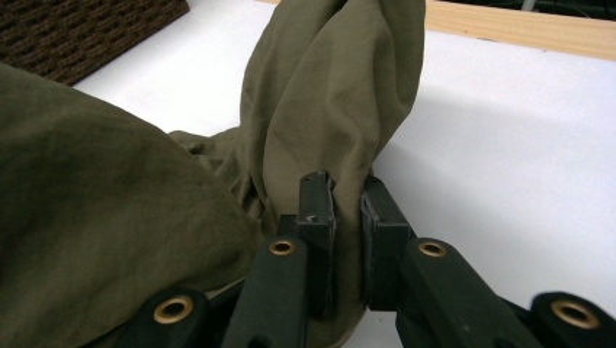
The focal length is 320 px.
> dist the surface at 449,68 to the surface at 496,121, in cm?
~6.4 centimetres
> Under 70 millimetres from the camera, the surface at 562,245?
no
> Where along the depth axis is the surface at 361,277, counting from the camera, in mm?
It's 82 millimetres away.
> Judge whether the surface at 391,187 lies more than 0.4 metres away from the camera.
no
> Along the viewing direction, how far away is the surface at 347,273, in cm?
Somewhere near 8.3 centimetres.
